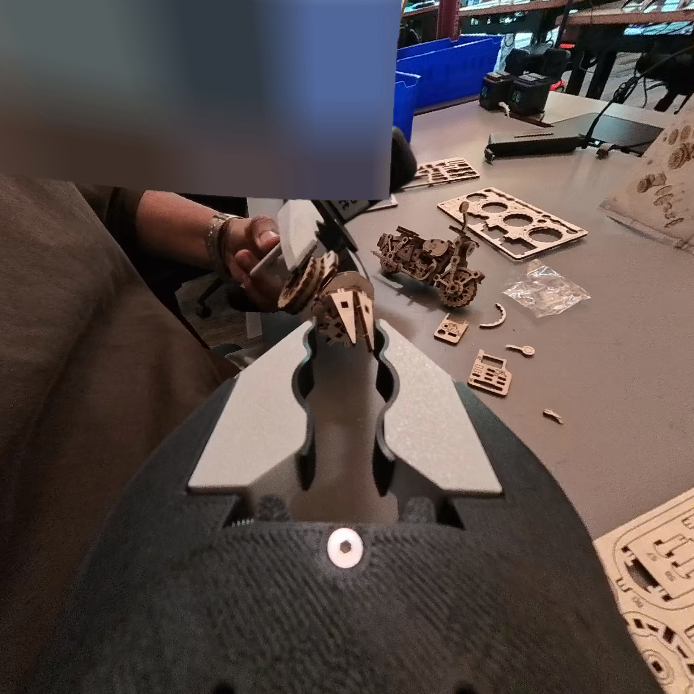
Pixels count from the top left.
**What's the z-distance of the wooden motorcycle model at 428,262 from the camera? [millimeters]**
294

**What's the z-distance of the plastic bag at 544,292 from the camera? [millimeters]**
276

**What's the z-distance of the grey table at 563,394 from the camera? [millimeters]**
214

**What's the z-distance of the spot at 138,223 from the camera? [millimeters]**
324

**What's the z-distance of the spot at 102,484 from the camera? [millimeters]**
156

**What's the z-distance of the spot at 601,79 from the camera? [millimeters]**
1759

